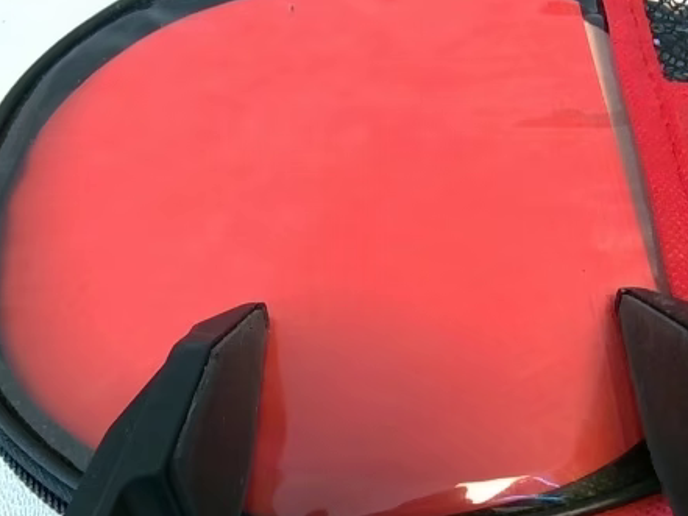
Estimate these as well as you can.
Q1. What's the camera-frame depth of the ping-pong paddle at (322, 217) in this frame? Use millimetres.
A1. Looks like 144 millimetres.

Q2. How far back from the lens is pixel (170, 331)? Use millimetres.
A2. Maybe 133 millimetres.

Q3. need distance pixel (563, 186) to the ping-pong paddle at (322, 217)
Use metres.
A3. About 0.056 metres, straight-line.

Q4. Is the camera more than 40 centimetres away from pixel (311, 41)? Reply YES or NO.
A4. NO

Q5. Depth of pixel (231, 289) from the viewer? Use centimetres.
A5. 13.7 centimetres or so.

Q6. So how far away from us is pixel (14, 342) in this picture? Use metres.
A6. Somewhere near 0.135 metres.

